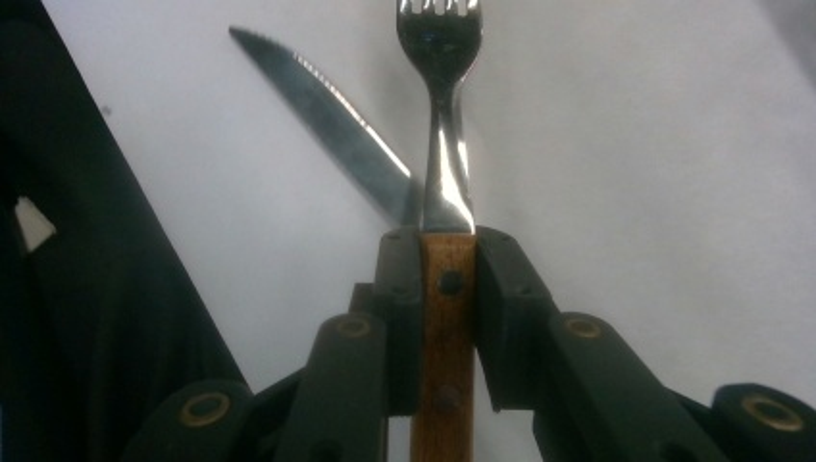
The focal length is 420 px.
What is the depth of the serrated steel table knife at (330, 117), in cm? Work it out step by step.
True span ≈ 1.5 cm
Opposite edges: (314, 132), (348, 101)
Span in the image = √((348 - 314)² + (132 - 101)²) = 46 px
Depth = focal length · true span / span in the image = 420 · 1.5 / 46 = 13.7 cm
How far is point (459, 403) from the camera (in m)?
0.090
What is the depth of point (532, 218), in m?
0.137
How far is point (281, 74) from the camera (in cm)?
13.6
